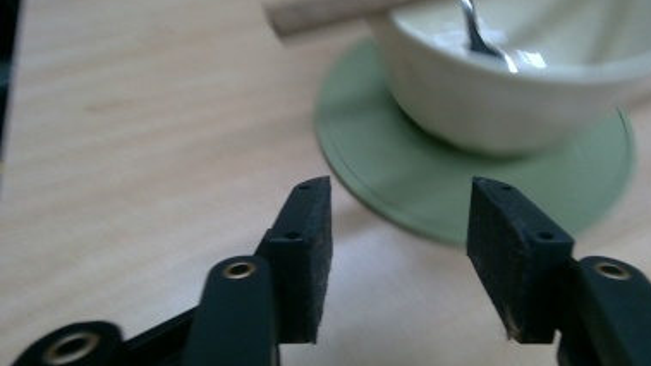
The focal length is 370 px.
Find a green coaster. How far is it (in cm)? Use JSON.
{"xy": [406, 174], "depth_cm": 16.8}
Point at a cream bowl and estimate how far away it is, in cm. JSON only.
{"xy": [588, 35], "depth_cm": 17.3}
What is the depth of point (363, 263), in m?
0.148
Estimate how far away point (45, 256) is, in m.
0.147
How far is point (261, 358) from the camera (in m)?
0.049
